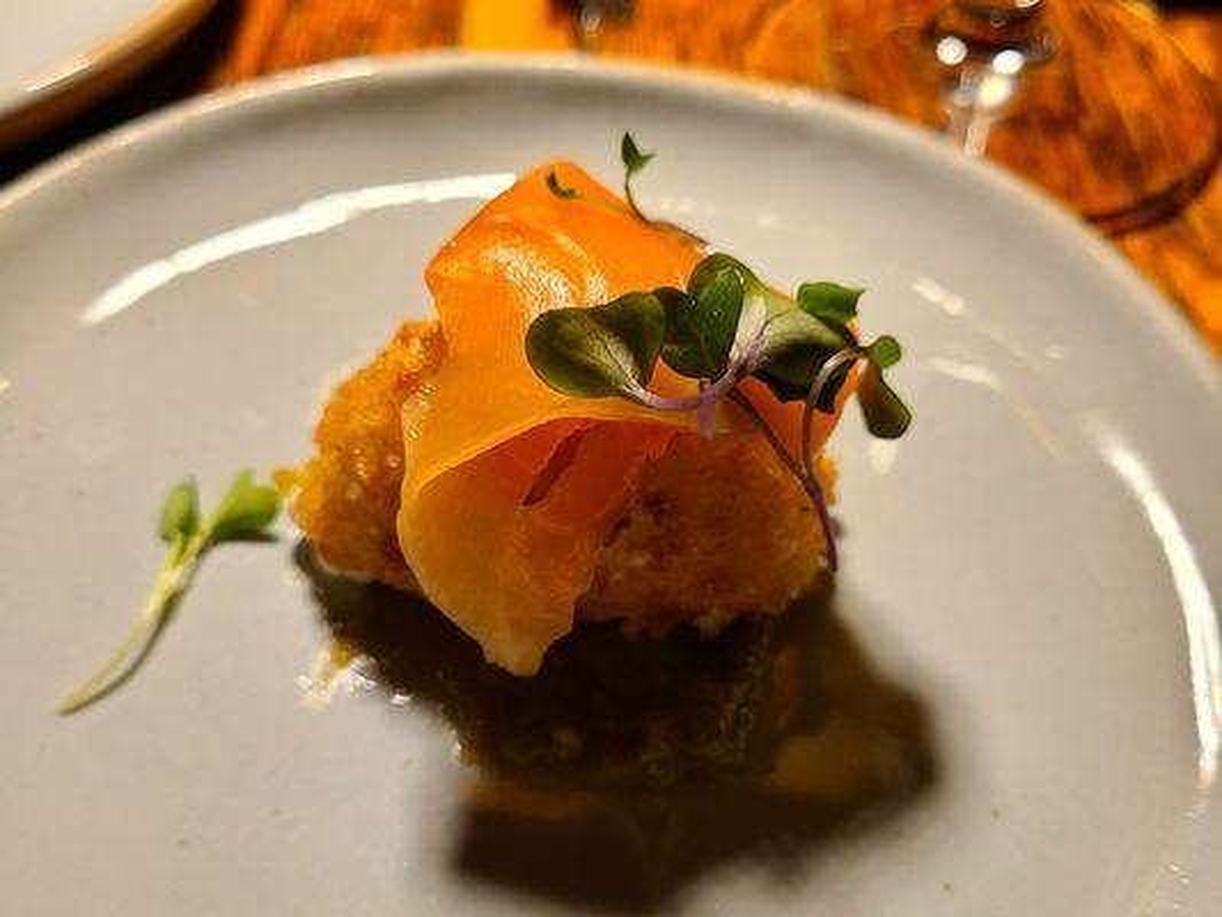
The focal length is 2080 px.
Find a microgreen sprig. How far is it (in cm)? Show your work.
Location: (723, 347)
Opposite edges: (539, 315), (906, 406)
Span in pixels = sqrt((906 - 539)**2 + (406 - 315)**2) = 378 px
Physical span ~ 4.1 cm
Distance = focal length * physical span / span in pixels = 2080 * 4.1 / 378 = 22.6 cm
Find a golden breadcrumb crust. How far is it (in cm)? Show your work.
Location: (654, 551)
Opposite edges: (315, 459), (819, 560)
Span in pixels = sqrt((819 - 315)**2 + (560 - 459)**2) = 514 px
Physical span ~ 6.1 cm
Distance = focal length * physical span / span in pixels = 2080 * 6.1 / 514 = 24.7 cm
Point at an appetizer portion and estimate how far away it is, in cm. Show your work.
Location: (590, 427)
Opposite edges: (301, 487), (897, 354)
Span in pixels = sqrt((897 - 301)**2 + (487 - 354)**2) = 611 px
Physical span ~ 6.9 cm
Distance = focal length * physical span / span in pixels = 2080 * 6.9 / 611 = 23.5 cm
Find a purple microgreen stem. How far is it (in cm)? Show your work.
Location: (796, 473)
Opposite edges: (739, 390), (837, 567)
Span in pixels = sqrt((837 - 739)**2 + (567 - 390)**2) = 202 px
Physical span ~ 2.3 cm
Distance = focal length * physical span / span in pixels = 2080 * 2.3 / 202 = 23.7 cm
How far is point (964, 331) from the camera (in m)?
0.287
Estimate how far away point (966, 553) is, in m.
0.261
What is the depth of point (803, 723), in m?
0.246
